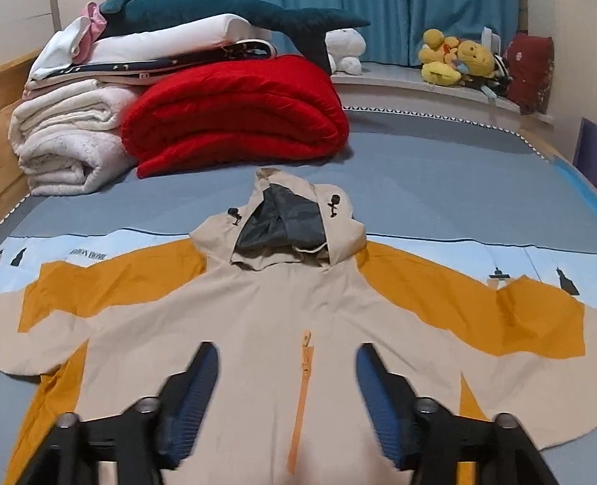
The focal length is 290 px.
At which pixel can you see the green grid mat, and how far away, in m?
There isn't a green grid mat in this view.
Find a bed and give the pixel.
x=427, y=185
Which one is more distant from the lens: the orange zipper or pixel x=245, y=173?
Pixel x=245, y=173
